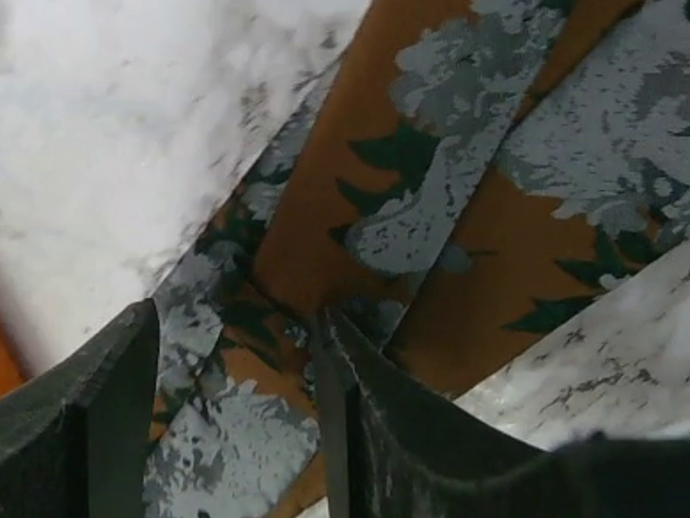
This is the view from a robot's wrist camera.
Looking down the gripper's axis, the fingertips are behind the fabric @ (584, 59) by 20 millimetres.
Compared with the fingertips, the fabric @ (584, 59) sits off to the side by 63 millimetres to the right.
